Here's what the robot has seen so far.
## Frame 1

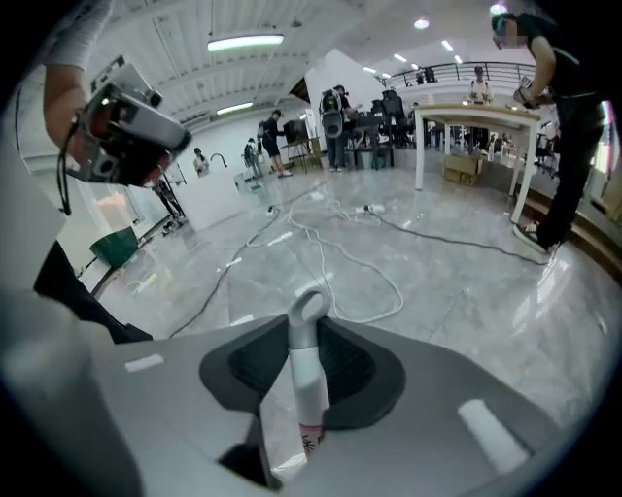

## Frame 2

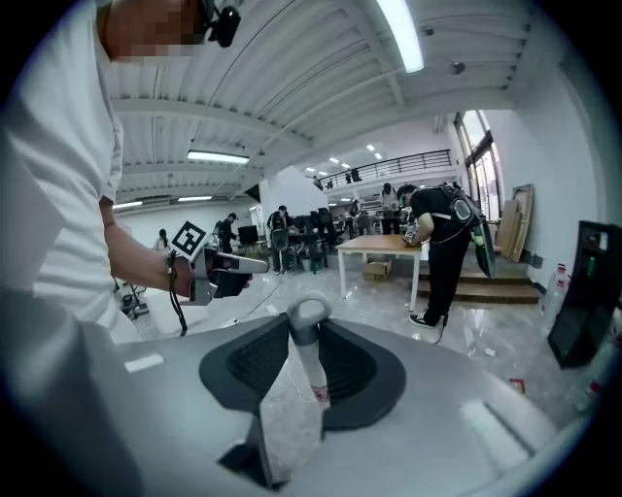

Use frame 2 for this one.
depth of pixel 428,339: 1000 mm
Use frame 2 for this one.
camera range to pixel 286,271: 3487 mm
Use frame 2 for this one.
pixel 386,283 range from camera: 2210 mm
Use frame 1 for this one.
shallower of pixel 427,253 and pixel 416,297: pixel 416,297
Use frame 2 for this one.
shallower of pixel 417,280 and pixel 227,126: pixel 417,280
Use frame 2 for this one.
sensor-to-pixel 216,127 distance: 1797 mm
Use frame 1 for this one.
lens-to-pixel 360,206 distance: 1144 mm
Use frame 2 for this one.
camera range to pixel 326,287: 2445 mm
